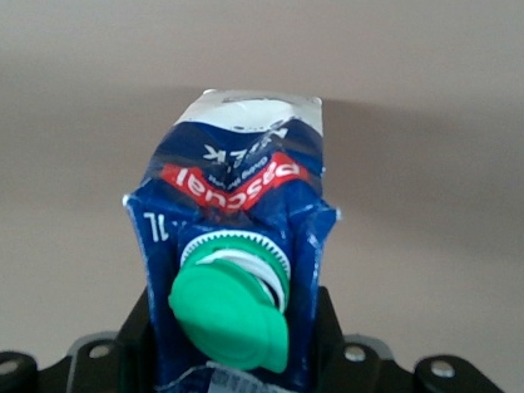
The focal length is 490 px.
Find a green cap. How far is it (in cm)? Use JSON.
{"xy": [228, 310], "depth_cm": 11.9}
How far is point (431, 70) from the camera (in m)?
0.382
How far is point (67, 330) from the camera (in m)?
0.495
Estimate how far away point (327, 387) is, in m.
0.102
